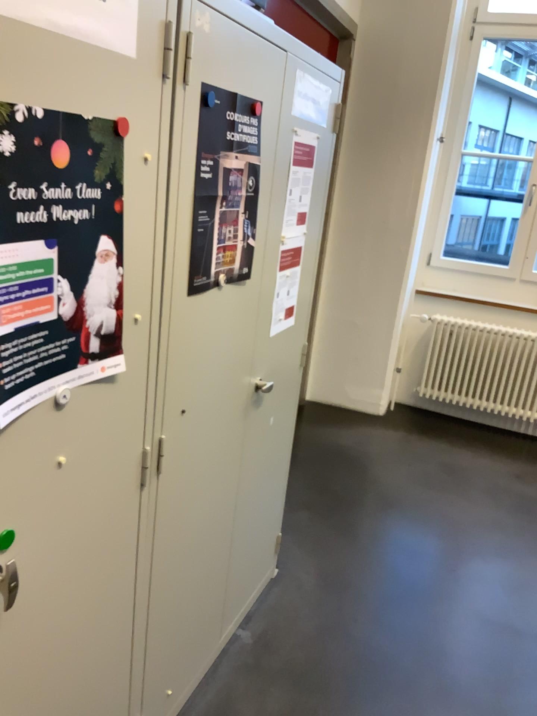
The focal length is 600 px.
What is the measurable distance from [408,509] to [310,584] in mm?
861

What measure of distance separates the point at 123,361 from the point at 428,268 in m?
3.56

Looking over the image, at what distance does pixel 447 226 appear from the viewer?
14.2ft

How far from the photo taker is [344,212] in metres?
3.94

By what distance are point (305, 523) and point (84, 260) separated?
217 cm

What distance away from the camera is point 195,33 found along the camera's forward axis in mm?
1096

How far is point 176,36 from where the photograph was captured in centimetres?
105

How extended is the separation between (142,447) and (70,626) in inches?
14.1

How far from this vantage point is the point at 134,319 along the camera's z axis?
1117 mm

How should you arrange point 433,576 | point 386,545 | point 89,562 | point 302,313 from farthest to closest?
point 386,545 > point 433,576 > point 302,313 > point 89,562

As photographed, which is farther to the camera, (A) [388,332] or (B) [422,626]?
(A) [388,332]

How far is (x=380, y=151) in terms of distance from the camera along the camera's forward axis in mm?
3824

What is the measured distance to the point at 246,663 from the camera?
2.00 m

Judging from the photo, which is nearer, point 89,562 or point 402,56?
point 89,562

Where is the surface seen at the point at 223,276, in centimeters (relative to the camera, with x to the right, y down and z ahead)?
(-11, -18, 144)

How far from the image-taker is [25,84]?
2.51ft

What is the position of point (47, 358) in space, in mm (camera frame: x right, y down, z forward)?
(-334, 12, 912)

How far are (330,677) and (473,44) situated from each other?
3.87 m

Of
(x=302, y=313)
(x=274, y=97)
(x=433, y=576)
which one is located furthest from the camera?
(x=433, y=576)

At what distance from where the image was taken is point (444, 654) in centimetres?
213

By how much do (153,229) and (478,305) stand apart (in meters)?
3.59

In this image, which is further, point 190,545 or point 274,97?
point 190,545

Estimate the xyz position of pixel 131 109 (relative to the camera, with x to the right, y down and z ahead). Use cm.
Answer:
(-22, -39, 97)
